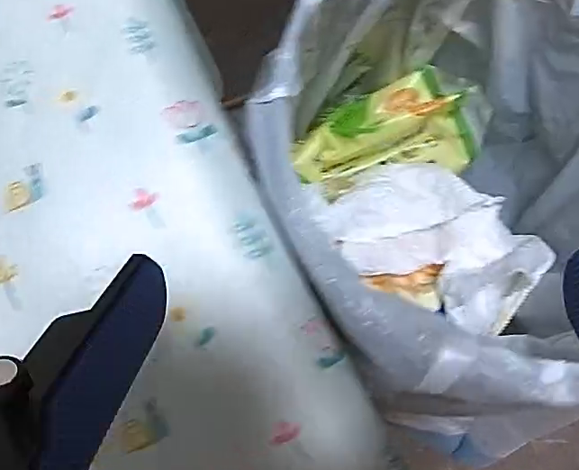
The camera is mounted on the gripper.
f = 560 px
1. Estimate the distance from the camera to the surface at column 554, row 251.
I'd say 0.357 metres.
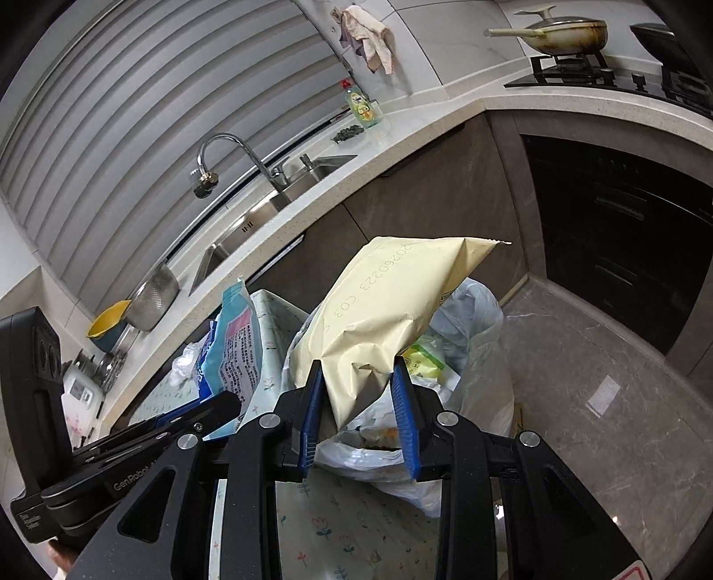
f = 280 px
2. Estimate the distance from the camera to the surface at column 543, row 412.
I'd say 0.695 metres.
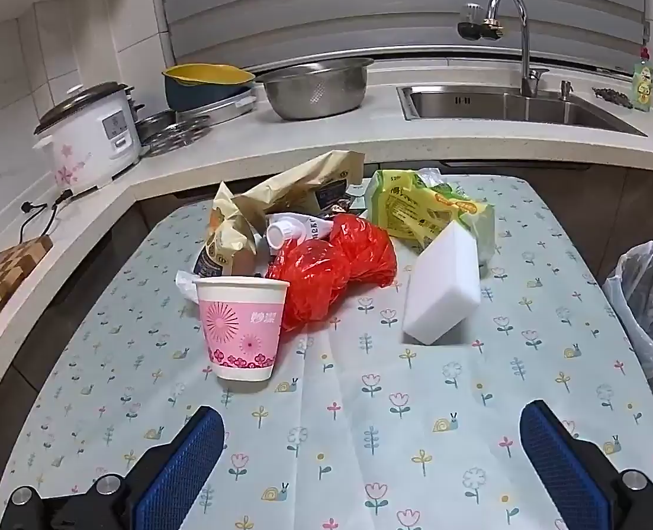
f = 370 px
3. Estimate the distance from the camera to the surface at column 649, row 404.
I'd say 0.197 metres.
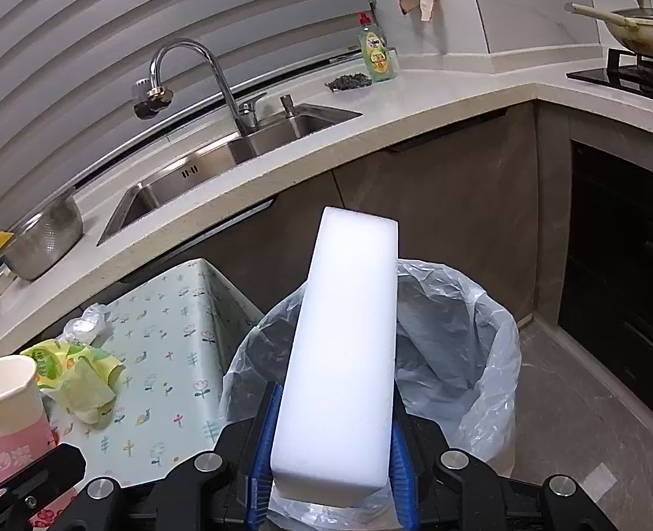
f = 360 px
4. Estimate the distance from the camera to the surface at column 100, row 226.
I'd say 0.731 metres.
